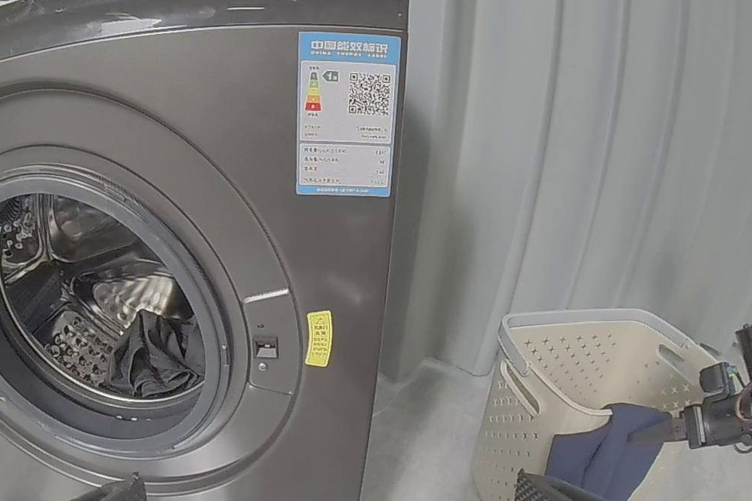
**What's the actual width across the blue-and-white label, in m?**
~0.066 m

**Is the blue-and-white label or is the small yellow sticker the farther one from the camera?**
the small yellow sticker

**How much is the distance from the washing machine to the small yellow sticker, in m?**
~0.211 m

**How much distance separates the camera from the washing machine, in m?**
~0.237 m

